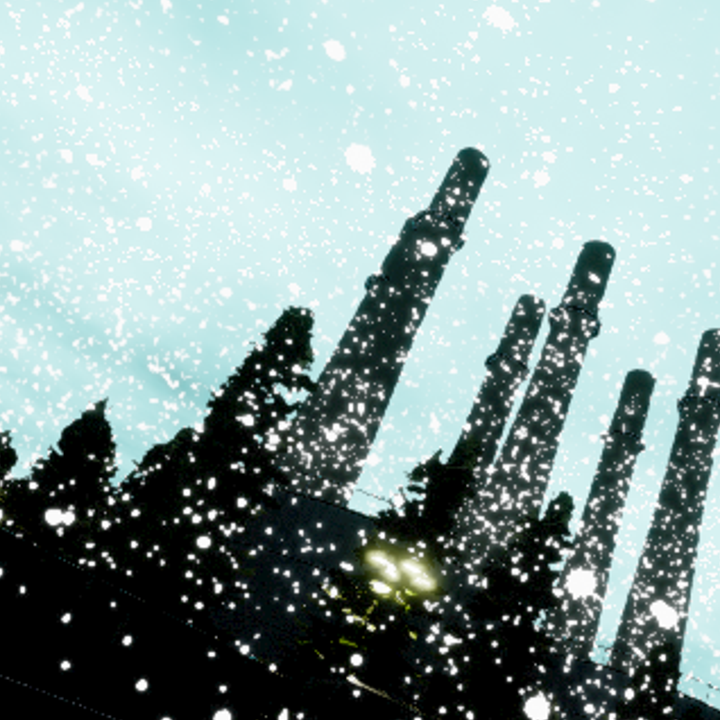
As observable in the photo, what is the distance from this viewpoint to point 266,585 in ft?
106

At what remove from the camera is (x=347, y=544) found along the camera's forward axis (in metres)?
33.0

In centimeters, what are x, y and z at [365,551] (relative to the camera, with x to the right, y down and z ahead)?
(31, 768, 2746)

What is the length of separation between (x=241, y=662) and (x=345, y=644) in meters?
8.62

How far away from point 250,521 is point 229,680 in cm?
1723

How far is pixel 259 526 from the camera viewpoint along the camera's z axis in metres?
34.6

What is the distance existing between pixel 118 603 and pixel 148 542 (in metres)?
12.6

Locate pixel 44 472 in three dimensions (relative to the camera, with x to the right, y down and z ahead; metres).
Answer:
(-10.14, 3.96, 24.45)

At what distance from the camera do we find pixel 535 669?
4185cm

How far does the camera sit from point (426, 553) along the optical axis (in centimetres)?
2802

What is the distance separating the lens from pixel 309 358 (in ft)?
107

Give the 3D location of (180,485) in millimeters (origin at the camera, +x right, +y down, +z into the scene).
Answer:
(-7099, 5404, 29611)

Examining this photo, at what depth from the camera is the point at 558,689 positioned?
39972mm

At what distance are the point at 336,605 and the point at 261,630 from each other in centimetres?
637

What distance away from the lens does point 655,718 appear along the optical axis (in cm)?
3326

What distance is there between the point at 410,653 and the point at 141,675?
17.8 metres

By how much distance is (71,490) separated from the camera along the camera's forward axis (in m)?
23.7

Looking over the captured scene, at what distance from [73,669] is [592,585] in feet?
54.6
